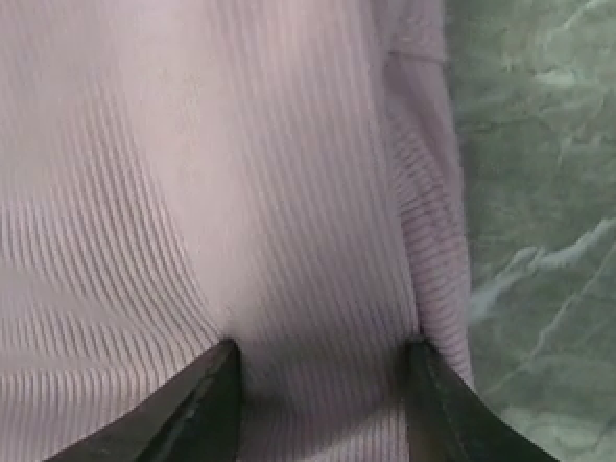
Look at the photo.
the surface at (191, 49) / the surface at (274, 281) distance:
4 centimeters.
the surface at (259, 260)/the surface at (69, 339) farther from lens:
The surface at (69, 339).
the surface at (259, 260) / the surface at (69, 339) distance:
5 centimeters.
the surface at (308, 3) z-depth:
12 centimeters.
